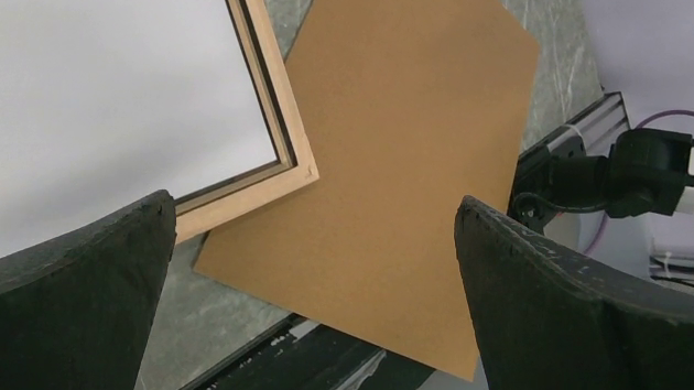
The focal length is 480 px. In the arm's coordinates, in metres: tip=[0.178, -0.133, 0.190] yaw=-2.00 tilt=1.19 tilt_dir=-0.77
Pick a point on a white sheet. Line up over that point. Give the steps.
White sheet: pixel (64, 99)
Spot straight below the gripper: (137, 214)
Offset right in the picture ≈ -0.046 m
Offset up in the picture ≈ 0.064 m
Picture right, in the arm's axes = (cos(yaw), sin(yaw)) = (cos(-2.00), sin(-2.00)) = (-0.416, -0.909)
Picture up, in the arm's axes = (-sin(yaw), cos(yaw)) = (0.909, -0.416)
Move = offset right × picture right + offset up × picture up = -0.046 × (-0.416, -0.909) + 0.064 × (0.909, -0.416) = (0.077, 0.015) m
New position = tip + move = (0.178, -0.133) + (0.077, 0.015) = (0.255, -0.118) m
Length of the move = √(0.077² + 0.015²) = 0.078 m
Already lined up (within 0.02 m)? 0.078 ≥ 0.02, so no
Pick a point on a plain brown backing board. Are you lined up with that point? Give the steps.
Plain brown backing board: pixel (411, 65)
Spot straight below the gripper: (137, 214)
Offset right in the picture ≈ 0.241 m
Offset up in the picture ≈ 0.148 m
Picture right, in the arm's axes = (cos(yaw), sin(yaw)) = (cos(-2.00), sin(-2.00)) = (-0.416, -0.909)
Picture up, in the arm's axes = (-sin(yaw), cos(yaw)) = (0.909, -0.416)
Move = offset right × picture right + offset up × picture up = 0.241 × (-0.416, -0.909) + 0.148 × (0.909, -0.416) = (0.034, -0.281) m
New position = tip + move = (0.178, -0.133) + (0.034, -0.281) = (0.212, -0.414) m
Length of the move = √(0.034² + (-0.281)²) = 0.283 m
Lined up (within 0.02 m)? 0.283 ≥ 0.02, so no
